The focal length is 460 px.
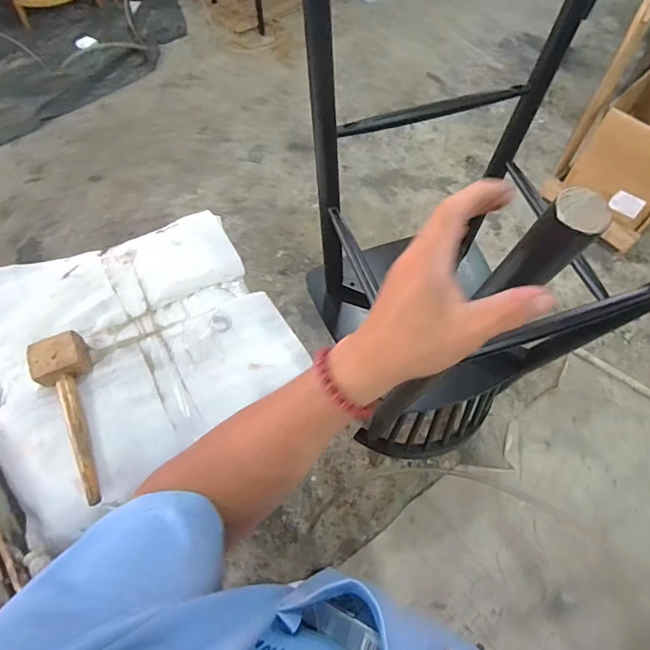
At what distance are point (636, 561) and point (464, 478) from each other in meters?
0.49

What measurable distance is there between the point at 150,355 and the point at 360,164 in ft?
5.31

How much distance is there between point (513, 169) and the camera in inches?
34.74

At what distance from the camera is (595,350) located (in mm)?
1608

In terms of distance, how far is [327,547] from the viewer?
1.23 metres

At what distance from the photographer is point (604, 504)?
1.35 meters

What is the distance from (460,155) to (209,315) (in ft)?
5.56

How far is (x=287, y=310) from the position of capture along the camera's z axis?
63.56 inches

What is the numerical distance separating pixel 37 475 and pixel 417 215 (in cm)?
171.8

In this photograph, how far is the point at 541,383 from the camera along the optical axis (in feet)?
4.97

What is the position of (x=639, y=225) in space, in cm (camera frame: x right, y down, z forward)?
(113.3, -35.9, 166.4)

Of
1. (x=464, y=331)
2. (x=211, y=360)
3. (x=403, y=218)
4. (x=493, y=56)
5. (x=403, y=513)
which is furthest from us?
(x=493, y=56)

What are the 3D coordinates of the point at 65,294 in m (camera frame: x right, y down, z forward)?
(-0.476, -0.055, 0.848)

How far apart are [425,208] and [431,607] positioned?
4.890 ft

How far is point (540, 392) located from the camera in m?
1.50

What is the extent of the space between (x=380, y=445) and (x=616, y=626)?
0.80 meters

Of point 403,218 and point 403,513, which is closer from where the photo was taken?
point 403,513

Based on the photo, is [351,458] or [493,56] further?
[493,56]

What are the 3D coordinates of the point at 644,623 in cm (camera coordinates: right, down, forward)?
(83.2, 77.8, 120.4)

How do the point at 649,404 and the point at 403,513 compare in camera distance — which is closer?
the point at 403,513

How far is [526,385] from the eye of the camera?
1514 mm

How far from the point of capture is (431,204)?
2002mm

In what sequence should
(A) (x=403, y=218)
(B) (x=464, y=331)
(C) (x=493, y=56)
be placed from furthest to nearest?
(C) (x=493, y=56), (A) (x=403, y=218), (B) (x=464, y=331)
